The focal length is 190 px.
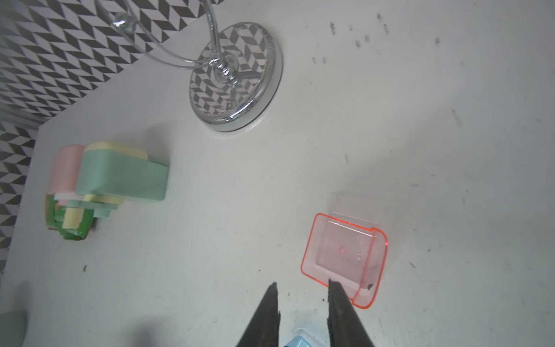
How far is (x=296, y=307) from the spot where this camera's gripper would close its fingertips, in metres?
0.109

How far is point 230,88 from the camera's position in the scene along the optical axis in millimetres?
258

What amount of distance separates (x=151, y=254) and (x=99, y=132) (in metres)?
0.300

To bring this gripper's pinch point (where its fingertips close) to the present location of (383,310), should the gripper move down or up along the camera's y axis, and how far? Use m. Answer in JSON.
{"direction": "down", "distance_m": 0.050}

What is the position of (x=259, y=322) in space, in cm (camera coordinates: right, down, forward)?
(-0.9, 4.7, 6.7)

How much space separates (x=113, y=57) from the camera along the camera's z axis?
40.4 cm

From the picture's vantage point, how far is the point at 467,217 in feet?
0.505

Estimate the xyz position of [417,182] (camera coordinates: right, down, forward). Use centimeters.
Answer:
(11.5, 0.3, 17.2)

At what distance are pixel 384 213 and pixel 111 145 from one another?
1.007ft

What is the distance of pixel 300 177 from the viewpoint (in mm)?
213

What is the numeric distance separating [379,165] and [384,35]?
5.60 inches

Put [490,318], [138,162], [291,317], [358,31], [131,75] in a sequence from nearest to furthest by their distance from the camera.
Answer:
[490,318]
[291,317]
[358,31]
[138,162]
[131,75]

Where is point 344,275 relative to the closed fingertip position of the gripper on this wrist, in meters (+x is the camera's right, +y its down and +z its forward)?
(0.047, 0.030, 0.081)

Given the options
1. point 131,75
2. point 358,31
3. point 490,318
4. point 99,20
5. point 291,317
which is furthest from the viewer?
point 131,75

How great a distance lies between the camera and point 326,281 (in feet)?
0.587

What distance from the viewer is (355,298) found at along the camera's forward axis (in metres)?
0.168

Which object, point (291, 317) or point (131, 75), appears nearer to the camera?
point (291, 317)

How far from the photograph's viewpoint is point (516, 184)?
5.81 inches

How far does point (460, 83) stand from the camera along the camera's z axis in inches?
6.96

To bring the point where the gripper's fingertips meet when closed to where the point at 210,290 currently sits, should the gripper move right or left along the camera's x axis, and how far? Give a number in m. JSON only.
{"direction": "left", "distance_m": 0.092}

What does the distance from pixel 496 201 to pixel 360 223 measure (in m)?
0.101

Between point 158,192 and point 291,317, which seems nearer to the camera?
point 291,317

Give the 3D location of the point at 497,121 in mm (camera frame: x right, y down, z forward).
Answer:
(175, -44, 161)

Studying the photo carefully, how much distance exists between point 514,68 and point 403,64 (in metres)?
0.084

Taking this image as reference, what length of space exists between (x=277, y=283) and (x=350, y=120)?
0.574 feet

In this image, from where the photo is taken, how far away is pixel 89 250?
320mm

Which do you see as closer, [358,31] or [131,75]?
[358,31]
